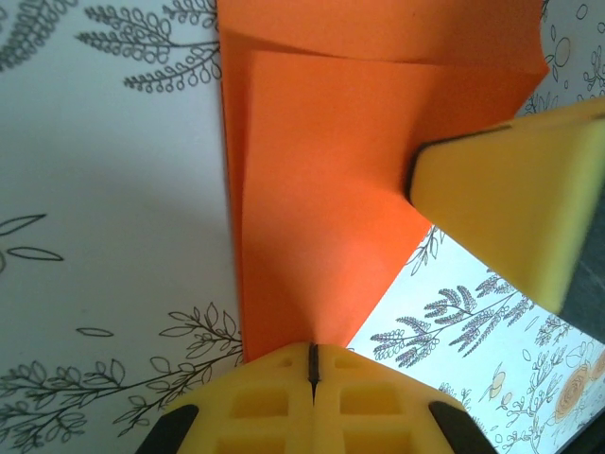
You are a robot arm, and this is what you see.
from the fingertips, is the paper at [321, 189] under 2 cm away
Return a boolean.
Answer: False
